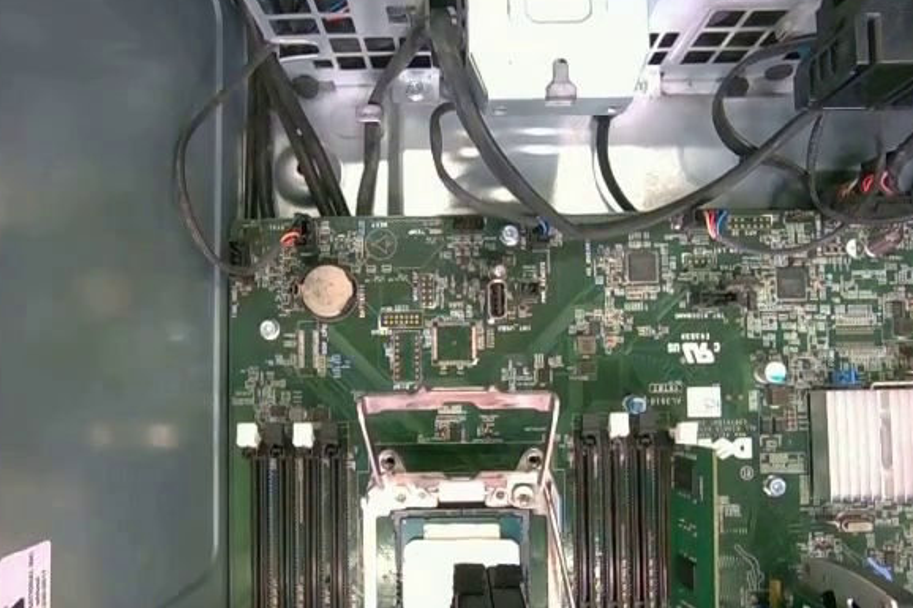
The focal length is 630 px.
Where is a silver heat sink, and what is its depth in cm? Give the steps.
Pixel: (879, 446)
Endpoints: (877, 391), (880, 501)
Span in the image = √((880 − 877)² + (501 − 391)²) = 110 px
True span ≈ 4.1 cm
Distance = focal length × true span ÷ span in the image = 630 × 4.1 ÷ 110 = 23.5 cm
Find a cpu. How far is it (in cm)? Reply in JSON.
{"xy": [443, 553], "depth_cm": 23.2}
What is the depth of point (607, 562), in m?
0.237
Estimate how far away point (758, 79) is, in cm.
26.2
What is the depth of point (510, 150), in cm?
26.1
